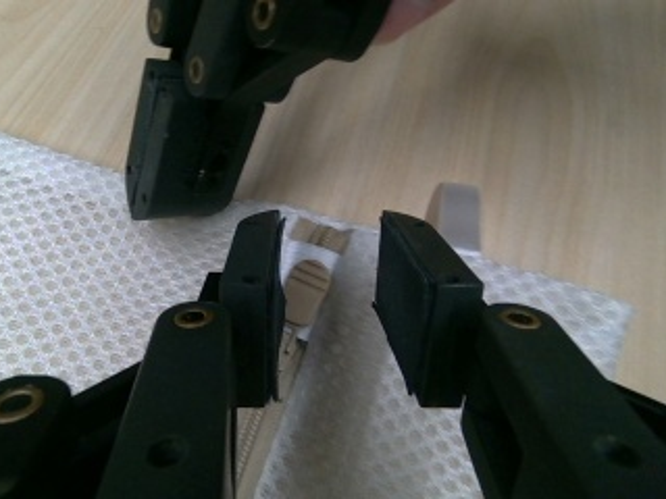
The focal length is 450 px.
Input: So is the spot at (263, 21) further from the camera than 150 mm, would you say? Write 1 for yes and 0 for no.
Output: 0
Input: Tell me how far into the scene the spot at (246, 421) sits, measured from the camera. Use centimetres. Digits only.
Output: 10.8
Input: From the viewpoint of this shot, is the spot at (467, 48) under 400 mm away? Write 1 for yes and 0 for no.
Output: 1
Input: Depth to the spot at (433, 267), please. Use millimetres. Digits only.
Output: 72
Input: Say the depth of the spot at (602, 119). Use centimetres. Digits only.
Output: 16.1
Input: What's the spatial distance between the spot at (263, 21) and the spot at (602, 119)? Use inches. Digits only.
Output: 5.4
